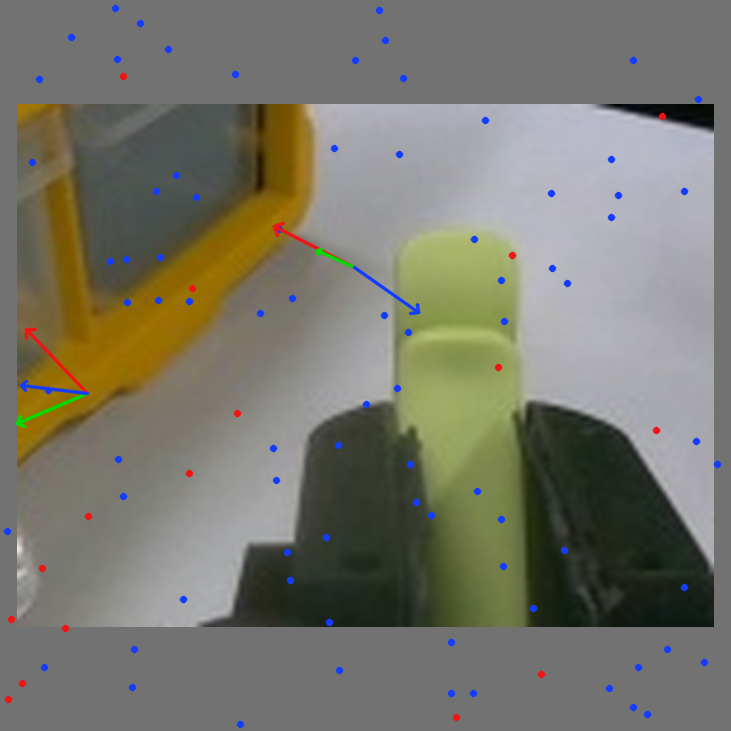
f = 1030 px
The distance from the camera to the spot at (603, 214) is 19 in.
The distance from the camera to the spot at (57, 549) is 12 in.
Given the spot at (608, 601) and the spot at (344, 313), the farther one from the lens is the spot at (344, 313).
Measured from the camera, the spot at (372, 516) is 3 in away.
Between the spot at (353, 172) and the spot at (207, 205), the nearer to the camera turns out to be the spot at (207, 205).
